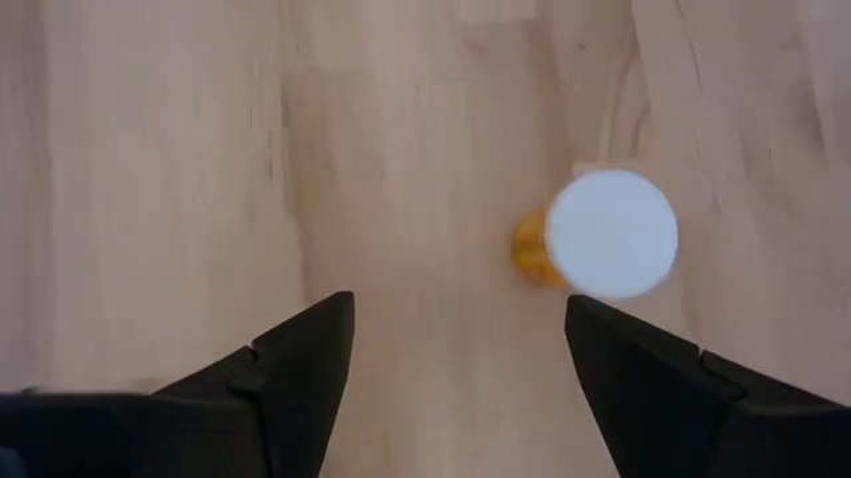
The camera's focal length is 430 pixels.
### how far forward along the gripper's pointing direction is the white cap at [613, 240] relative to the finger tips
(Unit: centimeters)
4.4cm ahead.

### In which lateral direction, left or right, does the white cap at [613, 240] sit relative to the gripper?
Right, that's it.

